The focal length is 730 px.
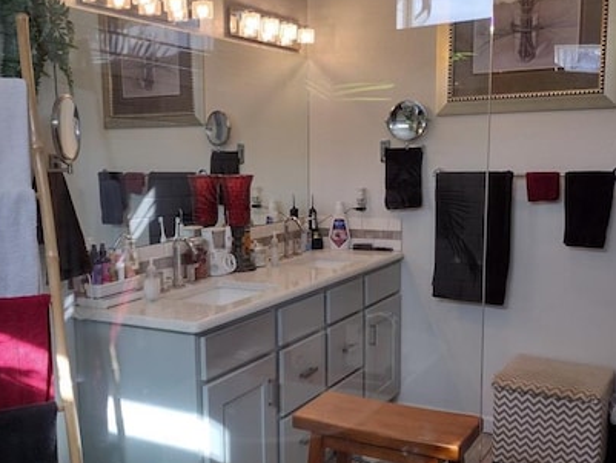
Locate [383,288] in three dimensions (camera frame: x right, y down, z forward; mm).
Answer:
(332, 253, 3270)

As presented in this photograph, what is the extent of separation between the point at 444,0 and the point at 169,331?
6.30 ft

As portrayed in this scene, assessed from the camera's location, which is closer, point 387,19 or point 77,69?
point 77,69

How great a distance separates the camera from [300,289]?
2.78 meters

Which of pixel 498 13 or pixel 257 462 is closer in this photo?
pixel 257 462

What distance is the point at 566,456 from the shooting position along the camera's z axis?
3.13 metres

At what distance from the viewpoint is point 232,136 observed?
10.8ft

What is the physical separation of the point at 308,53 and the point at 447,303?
4.71ft

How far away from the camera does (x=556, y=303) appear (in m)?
3.54

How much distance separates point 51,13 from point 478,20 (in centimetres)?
176

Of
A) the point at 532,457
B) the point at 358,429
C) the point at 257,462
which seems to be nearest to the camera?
the point at 358,429

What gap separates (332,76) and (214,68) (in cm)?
75

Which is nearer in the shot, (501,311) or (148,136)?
(148,136)

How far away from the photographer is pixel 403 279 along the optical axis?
3.38m

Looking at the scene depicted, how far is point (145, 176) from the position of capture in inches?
113

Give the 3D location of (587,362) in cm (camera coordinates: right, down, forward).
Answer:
(131, 61, 351)

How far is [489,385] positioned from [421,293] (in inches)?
26.0

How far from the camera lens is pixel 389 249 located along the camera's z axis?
3.46 metres

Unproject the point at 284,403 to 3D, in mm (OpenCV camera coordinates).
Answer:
(-86, 638, 2689)

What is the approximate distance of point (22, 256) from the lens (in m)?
2.12

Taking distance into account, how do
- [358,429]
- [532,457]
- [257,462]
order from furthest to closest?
[532,457], [257,462], [358,429]

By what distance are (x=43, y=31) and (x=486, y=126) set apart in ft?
6.56

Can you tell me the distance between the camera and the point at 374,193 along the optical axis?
3.61 meters
